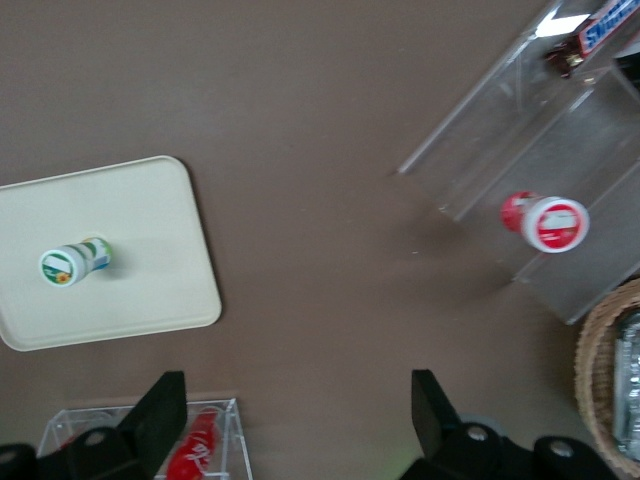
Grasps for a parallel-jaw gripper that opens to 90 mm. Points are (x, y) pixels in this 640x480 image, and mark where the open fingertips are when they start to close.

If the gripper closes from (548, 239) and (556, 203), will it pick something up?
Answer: No

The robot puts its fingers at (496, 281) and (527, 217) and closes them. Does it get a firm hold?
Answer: No

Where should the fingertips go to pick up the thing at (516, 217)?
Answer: [[526, 253], [560, 187]]

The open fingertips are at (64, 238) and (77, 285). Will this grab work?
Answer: Yes

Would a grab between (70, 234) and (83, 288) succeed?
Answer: Yes

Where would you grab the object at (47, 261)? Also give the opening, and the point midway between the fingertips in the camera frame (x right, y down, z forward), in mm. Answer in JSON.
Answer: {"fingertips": [[59, 238], [85, 285]], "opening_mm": 74, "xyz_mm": [-360, 32, 545]}

